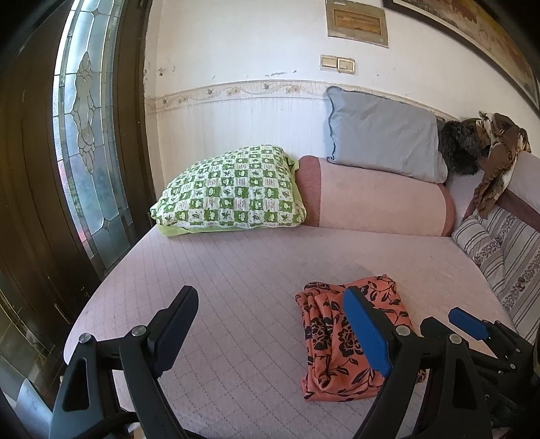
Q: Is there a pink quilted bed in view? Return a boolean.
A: true
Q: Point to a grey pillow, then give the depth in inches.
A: (381, 135), 29 in
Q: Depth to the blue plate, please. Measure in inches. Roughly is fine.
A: not in view
